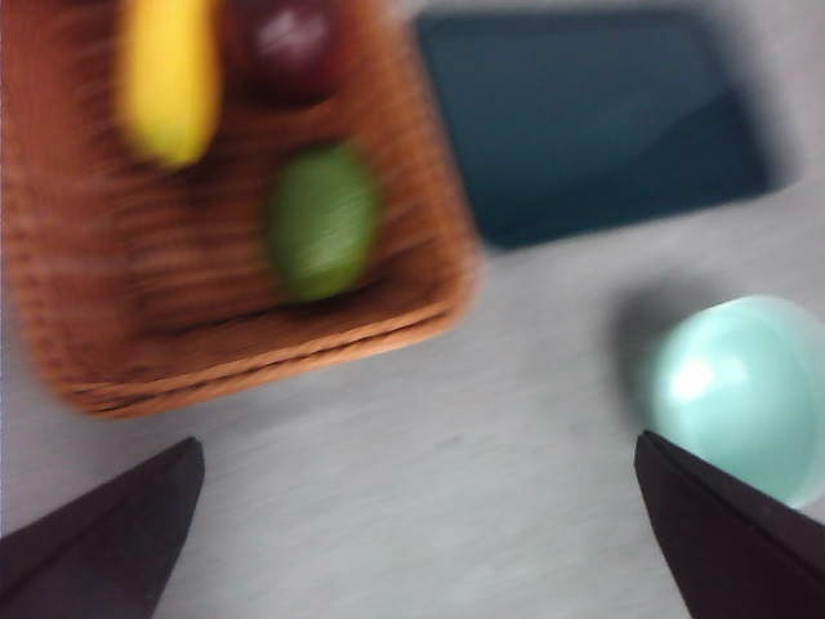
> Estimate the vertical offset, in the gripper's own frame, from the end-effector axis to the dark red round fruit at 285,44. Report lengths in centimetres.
It's 9.1 centimetres up.
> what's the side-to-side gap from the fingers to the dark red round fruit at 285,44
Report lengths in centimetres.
Something like 6.6 centimetres to the left.
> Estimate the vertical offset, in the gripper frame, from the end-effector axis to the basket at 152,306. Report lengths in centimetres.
Move 3.0 centimetres down.
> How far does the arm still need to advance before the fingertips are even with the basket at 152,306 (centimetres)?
Something like 17.1 centimetres.
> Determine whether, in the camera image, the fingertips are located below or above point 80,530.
The fingertips appear above point 80,530 in the camera image.
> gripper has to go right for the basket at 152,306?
No.
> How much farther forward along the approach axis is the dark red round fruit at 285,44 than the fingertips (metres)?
Around 0.198 metres forward.
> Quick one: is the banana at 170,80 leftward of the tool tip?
Yes.
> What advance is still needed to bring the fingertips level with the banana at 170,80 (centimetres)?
19.4 centimetres.
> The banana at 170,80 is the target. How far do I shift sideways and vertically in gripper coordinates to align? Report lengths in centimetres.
Move the gripper 12.0 centimetres to the left and 7.5 centimetres up.
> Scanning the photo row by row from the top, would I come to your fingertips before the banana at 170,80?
No.
